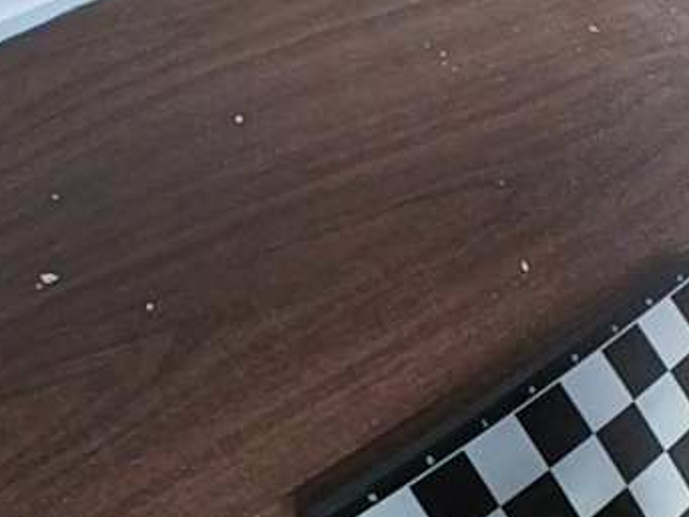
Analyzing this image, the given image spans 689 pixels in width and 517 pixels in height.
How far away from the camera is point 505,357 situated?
34.0 centimetres

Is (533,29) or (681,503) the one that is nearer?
(681,503)

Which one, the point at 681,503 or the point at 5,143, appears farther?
the point at 5,143

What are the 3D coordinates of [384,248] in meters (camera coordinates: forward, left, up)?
(0.355, -0.021, 0.005)

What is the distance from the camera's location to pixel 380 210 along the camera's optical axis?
1.199ft

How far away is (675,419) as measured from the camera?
1.058 ft

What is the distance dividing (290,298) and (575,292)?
159mm

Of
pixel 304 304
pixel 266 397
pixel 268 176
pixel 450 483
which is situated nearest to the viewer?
pixel 450 483

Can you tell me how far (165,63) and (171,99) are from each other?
0.029 m

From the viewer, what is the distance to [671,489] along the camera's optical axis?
0.999ft

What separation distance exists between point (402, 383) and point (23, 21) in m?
0.327

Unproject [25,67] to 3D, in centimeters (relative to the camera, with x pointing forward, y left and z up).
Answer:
(37.3, 19.2, 12.2)

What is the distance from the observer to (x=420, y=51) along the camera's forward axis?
16.75 inches

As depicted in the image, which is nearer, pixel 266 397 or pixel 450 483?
pixel 450 483

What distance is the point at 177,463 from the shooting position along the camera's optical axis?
289mm

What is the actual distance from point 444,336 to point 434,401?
1.35 inches

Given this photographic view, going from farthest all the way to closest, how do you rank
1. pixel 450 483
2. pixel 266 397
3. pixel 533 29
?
pixel 533 29 > pixel 266 397 > pixel 450 483

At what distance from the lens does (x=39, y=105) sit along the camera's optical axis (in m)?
0.362

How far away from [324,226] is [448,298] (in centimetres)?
7.5

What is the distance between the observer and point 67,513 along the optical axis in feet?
0.883

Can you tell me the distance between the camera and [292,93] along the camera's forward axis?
1.287 feet

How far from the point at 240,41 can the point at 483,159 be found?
0.539 feet

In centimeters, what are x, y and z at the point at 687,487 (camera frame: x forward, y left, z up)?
(30.7, -18.0, -11.3)
